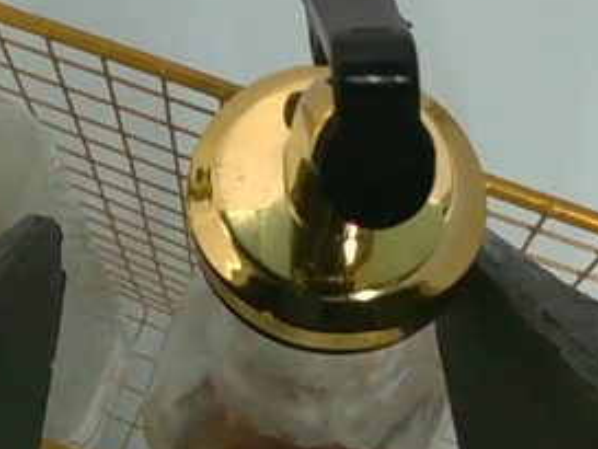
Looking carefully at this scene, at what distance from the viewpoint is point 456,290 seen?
0.117m

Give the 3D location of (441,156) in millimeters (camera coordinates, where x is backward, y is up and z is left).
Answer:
(-112, 8, -17)

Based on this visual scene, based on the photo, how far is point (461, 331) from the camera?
0.133 metres

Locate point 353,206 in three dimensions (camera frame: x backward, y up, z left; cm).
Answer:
(-9.8, 0.2, -0.6)

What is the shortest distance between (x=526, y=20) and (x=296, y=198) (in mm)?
395

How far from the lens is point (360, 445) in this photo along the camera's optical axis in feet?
0.540

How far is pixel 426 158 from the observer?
3.70 inches

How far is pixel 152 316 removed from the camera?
39.5 cm

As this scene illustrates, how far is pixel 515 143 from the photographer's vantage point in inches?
17.67

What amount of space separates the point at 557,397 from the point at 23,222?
0.263 ft

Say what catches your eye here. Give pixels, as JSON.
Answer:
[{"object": "gold-capped glass dispenser", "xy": [331, 189]}]

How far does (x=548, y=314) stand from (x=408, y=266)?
0.016m

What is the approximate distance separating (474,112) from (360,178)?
0.371 m

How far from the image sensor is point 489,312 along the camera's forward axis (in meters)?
0.117

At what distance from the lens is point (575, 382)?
0.289 feet
